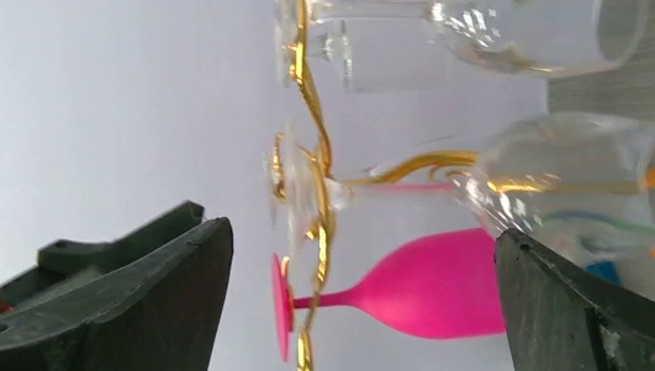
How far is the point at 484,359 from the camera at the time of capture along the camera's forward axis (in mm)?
756

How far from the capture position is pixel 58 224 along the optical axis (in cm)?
65.1

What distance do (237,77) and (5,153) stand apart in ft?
0.898

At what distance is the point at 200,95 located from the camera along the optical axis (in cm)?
65.6

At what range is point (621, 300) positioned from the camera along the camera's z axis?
0.086 meters

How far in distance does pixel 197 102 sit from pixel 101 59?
117 millimetres

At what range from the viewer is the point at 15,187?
0.639 m

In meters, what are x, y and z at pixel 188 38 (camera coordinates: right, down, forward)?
(-0.165, -0.175, 0.646)

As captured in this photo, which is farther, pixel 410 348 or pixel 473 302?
pixel 410 348

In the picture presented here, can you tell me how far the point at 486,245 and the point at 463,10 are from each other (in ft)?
0.602

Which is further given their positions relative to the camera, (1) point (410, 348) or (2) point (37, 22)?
(1) point (410, 348)

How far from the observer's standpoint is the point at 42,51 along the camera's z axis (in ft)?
2.050

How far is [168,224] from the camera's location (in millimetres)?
331

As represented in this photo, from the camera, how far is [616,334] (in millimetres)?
73

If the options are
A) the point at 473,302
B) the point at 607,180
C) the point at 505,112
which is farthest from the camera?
the point at 505,112

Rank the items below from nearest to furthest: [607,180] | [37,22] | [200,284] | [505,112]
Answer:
[200,284], [607,180], [37,22], [505,112]

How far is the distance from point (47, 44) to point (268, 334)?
43.5 cm

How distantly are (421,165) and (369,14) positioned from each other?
0.107 m

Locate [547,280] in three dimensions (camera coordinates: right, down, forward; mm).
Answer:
(43, 19, 101)

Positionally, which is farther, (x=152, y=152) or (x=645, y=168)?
(x=152, y=152)

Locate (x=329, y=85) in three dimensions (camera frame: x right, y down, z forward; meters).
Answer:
(0.005, -0.127, 0.677)

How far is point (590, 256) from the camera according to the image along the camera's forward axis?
0.740 ft

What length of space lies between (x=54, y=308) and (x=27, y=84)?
62.7 cm
